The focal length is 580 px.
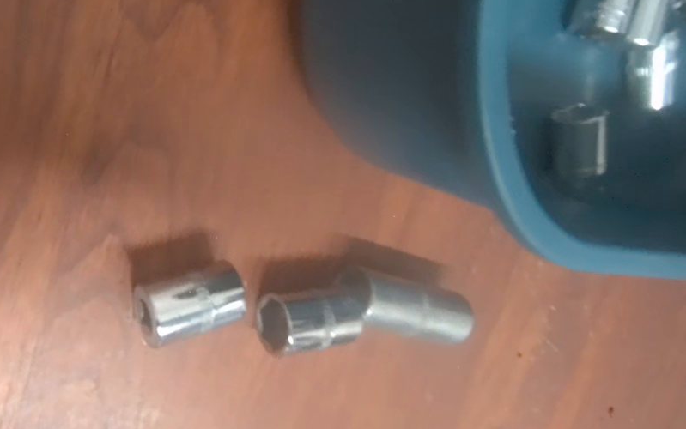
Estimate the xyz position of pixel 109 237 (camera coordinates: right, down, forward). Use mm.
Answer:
(-57, 5, 134)

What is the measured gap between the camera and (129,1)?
0.124 m

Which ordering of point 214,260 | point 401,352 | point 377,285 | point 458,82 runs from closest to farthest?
point 458,82, point 214,260, point 377,285, point 401,352

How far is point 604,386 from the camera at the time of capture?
310 millimetres

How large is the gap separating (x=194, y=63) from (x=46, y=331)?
0.072m

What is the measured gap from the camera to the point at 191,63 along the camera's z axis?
13.8cm

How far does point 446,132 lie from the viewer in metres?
0.116

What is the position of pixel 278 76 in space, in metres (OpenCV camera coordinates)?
(-0.018, -0.034, 0.155)

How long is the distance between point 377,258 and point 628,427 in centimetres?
20.3

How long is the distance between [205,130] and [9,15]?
5.4 cm

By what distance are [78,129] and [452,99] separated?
79 millimetres

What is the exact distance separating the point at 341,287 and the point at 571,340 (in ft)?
0.474

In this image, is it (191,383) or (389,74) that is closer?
(389,74)

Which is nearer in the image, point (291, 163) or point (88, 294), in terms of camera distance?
point (88, 294)

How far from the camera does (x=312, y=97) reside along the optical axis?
161 millimetres

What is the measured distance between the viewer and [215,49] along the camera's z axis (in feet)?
0.463

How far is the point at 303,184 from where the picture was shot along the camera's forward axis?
17.0 centimetres

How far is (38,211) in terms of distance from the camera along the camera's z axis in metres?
0.120

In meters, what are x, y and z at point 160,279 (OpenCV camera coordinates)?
(-0.048, 0.016, 0.146)

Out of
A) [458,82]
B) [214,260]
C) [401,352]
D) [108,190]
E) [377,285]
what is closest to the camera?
[458,82]

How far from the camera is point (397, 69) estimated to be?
0.122 meters

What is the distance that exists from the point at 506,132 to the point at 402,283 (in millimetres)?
85
